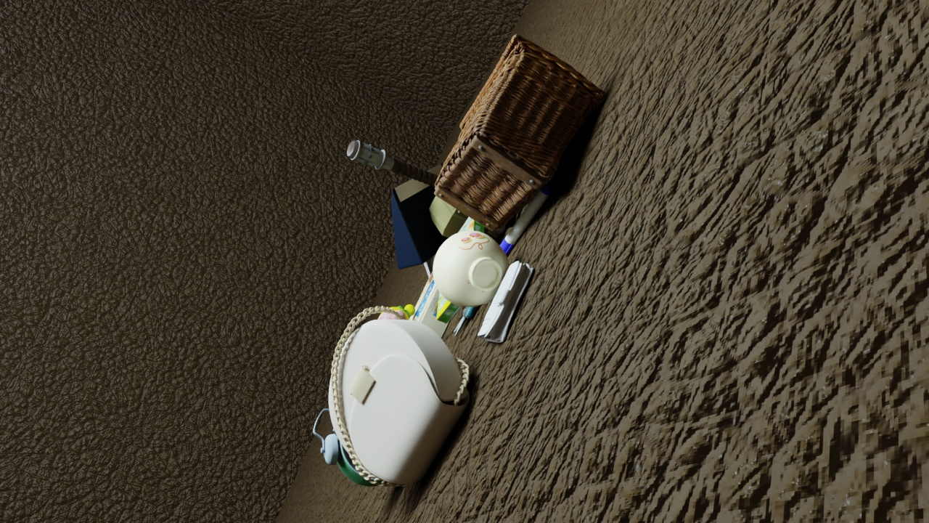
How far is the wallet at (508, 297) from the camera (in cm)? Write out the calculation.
Edges: (522, 262), (489, 341)
Real size across the view ≈ 12.0 cm
Apparent size = √((522 - 489)² + (341 - 262)²) = 86 px
Focal length ≈ 670 px
Depth = focal length × real size / apparent size = 670 × 12.0 / 86 = 93.5 cm
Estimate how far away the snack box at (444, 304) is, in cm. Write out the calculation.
Edges: (467, 219), (448, 323)
Real size across the view ≈ 18.9 cm
Apparent size = √((467 - 448)² + (323 - 219)²) = 106 px
Depth = focal length × real size / apparent size = 670 × 18.9 / 106 = 119.5 cm
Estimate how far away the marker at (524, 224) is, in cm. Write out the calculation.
Edges: (547, 186), (502, 249)
Real size across the view ≈ 12.3 cm
Apparent size = √((547 - 502)² + (249 - 186)²) = 77 px
Depth = focal length × real size / apparent size = 670 × 12.3 / 77 = 107.0 cm
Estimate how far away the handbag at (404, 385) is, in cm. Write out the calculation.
Edges: (388, 306), (388, 485)
Real size across the view ≈ 25.8 cm
Apparent size = 485 - 306 = 179 px
Depth = focal length × real size / apparent size = 670 × 25.8 / 179 = 96.6 cm
